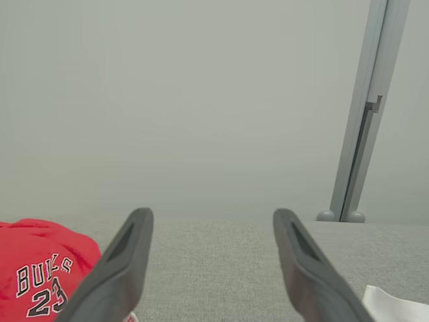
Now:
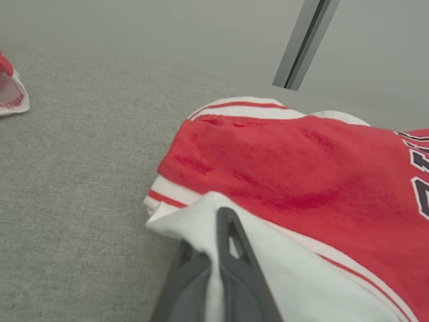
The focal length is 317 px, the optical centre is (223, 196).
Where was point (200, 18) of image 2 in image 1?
[252, 163]
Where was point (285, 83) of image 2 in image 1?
[342, 201]
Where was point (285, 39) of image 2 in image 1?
[334, 164]
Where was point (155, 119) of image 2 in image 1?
[245, 316]
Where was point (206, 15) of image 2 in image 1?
[257, 160]
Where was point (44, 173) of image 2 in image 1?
out of view
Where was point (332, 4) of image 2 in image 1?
[372, 128]
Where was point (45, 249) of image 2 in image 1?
out of view
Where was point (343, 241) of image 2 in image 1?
out of view
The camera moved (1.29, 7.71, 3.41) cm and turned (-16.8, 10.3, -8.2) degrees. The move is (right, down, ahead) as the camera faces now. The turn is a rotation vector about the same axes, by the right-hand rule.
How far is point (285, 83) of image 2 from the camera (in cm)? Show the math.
Match in image 1: (342, 201)
Lens distortion: small
Corrected for the turn = (342, 201) rotated by (16.8, -10.3, 8.2) degrees = (288, 121)
Disparity in y = 121 − 83 = 38 px
Pixels from centre = 121 − 196 = -75 px
Depth = (focal length × move down − pixels from centre × move ahead) ÷ disparity = (317 × 7.71 − (-75) × 3.41) ÷ 38 = (2444.07 − (-255.75)) ÷ 38 = 2699.82 ÷ 38 = 71.0 cm
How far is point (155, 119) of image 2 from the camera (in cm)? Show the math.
Match in image 1: (245, 316)
Lens distortion: small
Corrected for the turn = (245, 316) rotated by (16.8, -10.3, 8.2) degrees = (178, 216)
Disparity in y = 216 − 119 = 97 px
Pixels from centre = 216 − 196 = 20 px
Depth = (focal length × move down − pixels from centre × move ahead) ÷ disparity = (317 × 7.71 − 20 × 3.41) ÷ 97 = (2444.07 − 68.2) ÷ 97 = 2375.87 ÷ 97 = 24.5 cm
